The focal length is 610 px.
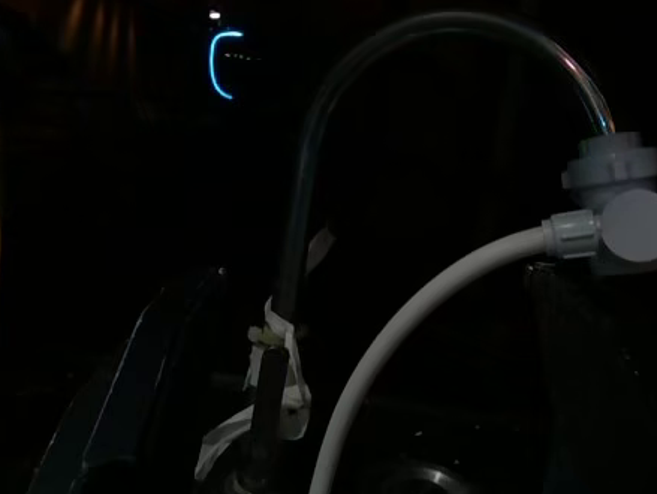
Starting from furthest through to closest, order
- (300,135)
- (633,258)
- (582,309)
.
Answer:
1. (300,135)
2. (633,258)
3. (582,309)

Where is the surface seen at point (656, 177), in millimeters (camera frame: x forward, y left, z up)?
(250, -139, 30)

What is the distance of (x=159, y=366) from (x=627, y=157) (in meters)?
0.232

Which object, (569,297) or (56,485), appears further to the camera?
(569,297)

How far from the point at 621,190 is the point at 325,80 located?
0.154m

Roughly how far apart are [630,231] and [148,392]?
8.50 inches

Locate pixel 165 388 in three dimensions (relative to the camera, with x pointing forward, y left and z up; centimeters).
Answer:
(7.5, 2.0, -1.7)

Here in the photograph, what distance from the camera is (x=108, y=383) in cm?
7.5

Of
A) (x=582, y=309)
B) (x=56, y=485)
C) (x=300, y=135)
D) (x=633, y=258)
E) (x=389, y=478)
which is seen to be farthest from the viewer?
(x=389, y=478)

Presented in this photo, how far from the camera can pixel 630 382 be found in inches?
2.98

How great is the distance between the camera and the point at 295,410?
351mm

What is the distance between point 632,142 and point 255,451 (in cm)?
25.2

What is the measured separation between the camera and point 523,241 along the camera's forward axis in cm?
25.1

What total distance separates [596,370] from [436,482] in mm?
370

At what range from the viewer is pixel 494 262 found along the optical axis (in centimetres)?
25.9

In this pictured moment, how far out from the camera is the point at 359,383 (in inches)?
12.63

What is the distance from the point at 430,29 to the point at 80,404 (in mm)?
267

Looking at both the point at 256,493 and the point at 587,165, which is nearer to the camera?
the point at 587,165

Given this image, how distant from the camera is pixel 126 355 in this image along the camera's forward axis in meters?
0.078

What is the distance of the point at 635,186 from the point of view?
9.73 inches

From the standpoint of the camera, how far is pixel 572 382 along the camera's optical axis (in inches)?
3.55

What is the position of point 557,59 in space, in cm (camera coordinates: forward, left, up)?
(26.8, -10.6, 8.6)

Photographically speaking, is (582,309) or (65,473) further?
(582,309)
